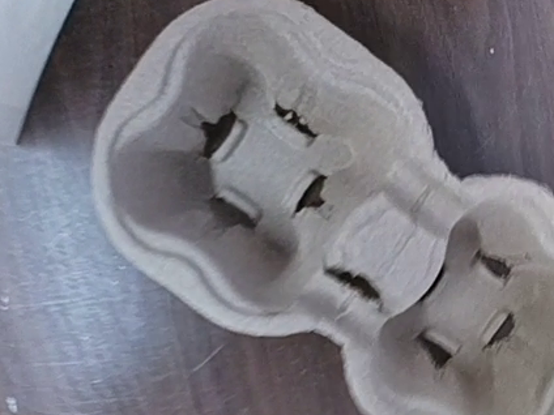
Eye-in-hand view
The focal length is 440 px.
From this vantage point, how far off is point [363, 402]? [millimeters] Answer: 148 mm
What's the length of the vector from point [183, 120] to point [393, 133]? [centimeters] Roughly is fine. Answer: 8 cm
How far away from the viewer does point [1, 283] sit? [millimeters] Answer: 196 mm
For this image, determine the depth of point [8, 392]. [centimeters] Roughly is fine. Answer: 20 cm
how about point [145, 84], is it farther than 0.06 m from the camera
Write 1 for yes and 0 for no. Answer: 1
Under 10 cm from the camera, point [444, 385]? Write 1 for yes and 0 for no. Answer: 0
